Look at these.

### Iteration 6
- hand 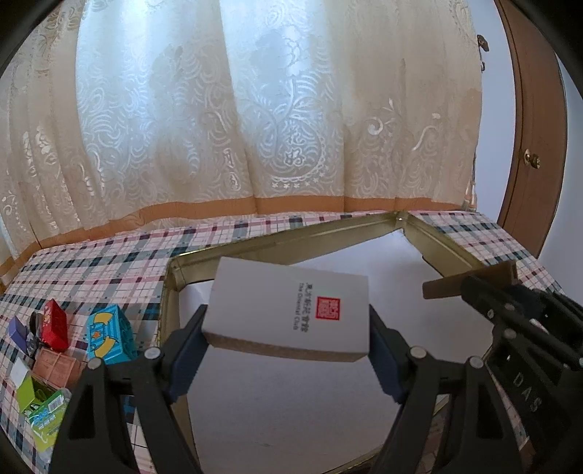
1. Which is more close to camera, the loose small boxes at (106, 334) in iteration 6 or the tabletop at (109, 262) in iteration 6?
the loose small boxes
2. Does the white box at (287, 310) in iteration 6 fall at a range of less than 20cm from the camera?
yep

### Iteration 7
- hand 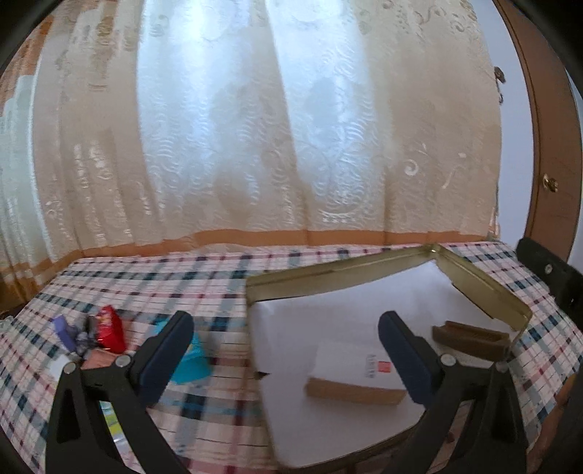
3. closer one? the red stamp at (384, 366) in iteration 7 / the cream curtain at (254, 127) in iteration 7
the red stamp
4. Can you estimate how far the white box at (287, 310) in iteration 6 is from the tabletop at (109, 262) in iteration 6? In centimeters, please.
33cm
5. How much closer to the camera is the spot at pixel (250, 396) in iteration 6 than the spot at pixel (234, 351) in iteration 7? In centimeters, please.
8cm
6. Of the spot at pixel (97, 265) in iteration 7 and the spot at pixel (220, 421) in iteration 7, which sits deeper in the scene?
the spot at pixel (97, 265) in iteration 7
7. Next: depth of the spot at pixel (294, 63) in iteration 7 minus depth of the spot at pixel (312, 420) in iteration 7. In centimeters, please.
13cm
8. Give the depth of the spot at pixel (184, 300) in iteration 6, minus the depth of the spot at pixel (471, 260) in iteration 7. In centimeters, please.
-13cm
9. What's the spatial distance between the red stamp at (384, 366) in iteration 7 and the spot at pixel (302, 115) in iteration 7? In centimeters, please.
35cm
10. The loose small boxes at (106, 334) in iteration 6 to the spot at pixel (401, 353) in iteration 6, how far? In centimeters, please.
21cm
